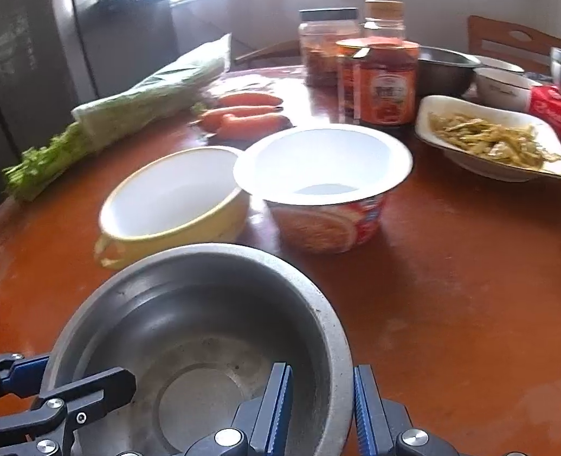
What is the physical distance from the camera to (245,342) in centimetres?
16.7

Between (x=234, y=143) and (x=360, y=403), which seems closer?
(x=360, y=403)

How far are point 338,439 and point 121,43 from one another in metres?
1.267

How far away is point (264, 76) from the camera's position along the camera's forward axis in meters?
0.650

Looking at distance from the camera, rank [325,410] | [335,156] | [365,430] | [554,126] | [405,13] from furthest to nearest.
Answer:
1. [405,13]
2. [554,126]
3. [335,156]
4. [325,410]
5. [365,430]

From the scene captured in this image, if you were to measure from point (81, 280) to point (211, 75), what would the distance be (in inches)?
16.49

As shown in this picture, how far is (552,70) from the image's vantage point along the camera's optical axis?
27.5 cm

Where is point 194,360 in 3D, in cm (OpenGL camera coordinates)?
(-4.9, -7.0, -16.8)

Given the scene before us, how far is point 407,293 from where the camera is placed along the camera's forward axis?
18.4 cm

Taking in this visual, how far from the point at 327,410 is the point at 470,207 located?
21.1cm

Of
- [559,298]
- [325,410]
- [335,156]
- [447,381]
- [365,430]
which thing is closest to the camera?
[365,430]

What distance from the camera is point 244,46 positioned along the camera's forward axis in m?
1.280

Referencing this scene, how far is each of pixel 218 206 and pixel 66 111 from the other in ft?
3.265

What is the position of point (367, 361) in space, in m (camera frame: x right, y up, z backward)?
(0.043, -0.067, -0.155)

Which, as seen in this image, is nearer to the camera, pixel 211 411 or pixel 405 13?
pixel 211 411

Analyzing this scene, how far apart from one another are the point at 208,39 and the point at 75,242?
129.8 cm

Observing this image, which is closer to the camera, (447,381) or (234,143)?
(447,381)

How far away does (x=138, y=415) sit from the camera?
14.5 centimetres

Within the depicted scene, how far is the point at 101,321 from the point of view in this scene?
0.514ft

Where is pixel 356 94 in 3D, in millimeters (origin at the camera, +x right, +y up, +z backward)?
(76, 144, -331)

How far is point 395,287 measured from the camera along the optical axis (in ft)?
0.620

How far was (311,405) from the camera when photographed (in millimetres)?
126

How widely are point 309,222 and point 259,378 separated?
9.1cm
